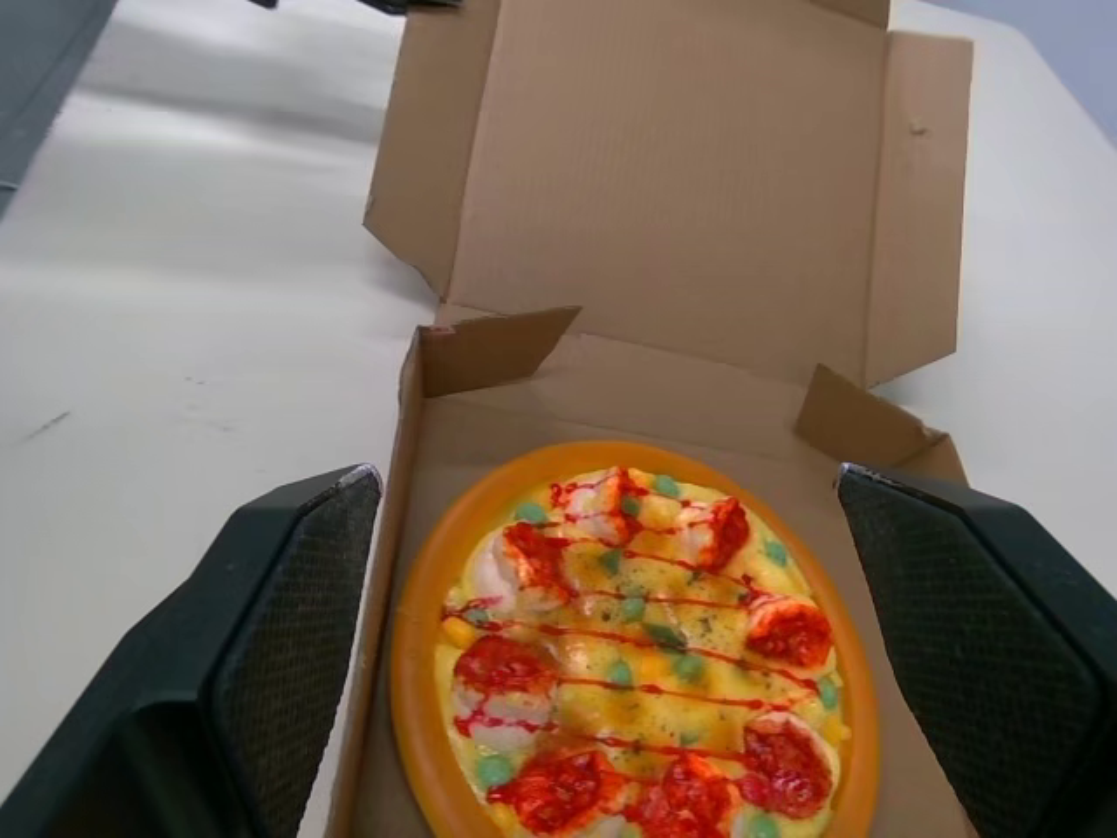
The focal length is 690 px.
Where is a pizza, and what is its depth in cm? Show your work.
Location: (637, 680)
Edges: (435, 652), (835, 652)
Size in the image = 835 − 435 = 400 px
True size ≈ 13.6 cm
Depth = focal length × true size ÷ size in the image = 690 × 13.6 ÷ 400 = 23.5 cm
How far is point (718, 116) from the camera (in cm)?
32.4
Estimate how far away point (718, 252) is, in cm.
32.0
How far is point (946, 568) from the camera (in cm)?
7.6
